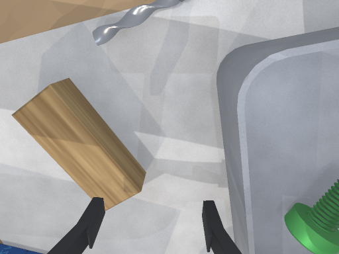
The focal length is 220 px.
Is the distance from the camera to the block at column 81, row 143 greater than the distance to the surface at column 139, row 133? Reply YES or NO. NO.
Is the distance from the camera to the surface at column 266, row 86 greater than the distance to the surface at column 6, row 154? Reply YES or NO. NO.
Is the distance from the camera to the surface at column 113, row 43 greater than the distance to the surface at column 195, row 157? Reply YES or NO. NO.
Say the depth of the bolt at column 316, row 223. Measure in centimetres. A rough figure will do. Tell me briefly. About 16 centimetres from the camera.
